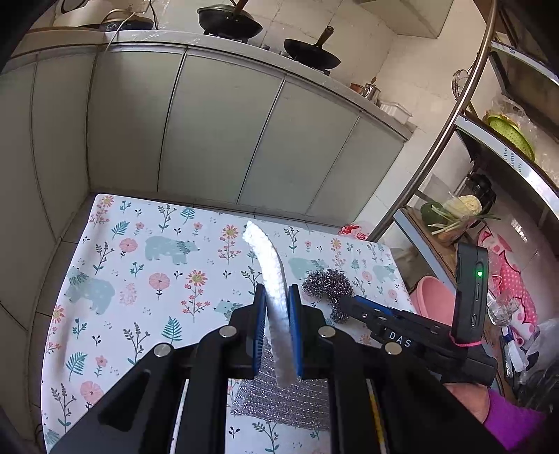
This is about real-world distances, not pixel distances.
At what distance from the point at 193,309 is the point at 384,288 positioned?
0.300 meters

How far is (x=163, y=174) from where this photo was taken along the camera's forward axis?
82.0cm

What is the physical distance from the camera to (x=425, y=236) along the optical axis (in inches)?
20.87

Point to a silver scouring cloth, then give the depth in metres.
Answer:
(287,401), 0.151 metres

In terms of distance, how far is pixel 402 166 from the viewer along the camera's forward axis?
1019 mm

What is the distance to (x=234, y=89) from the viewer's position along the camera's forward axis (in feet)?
2.149

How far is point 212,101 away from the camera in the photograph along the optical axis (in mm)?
665

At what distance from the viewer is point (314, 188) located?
1.095 m

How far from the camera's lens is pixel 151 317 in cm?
16.5

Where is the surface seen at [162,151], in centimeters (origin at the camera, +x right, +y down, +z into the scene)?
(-47.3, -35.7, 74.5)

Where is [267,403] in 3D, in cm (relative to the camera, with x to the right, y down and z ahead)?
(-0.9, 14.2, 14.5)

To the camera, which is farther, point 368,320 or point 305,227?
point 305,227

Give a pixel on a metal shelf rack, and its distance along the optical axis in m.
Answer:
(436, 147), 0.489 m

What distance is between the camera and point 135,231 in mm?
217

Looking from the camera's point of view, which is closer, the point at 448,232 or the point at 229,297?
the point at 229,297

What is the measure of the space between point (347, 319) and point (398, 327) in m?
0.124

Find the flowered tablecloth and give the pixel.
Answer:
(139,279)

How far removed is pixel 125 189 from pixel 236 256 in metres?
0.884

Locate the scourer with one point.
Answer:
(324, 283)

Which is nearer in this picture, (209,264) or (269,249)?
(269,249)

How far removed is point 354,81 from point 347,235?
3.650 ft

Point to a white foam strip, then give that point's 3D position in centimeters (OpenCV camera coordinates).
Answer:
(265, 251), at (-0.8, 0.8, 12.7)
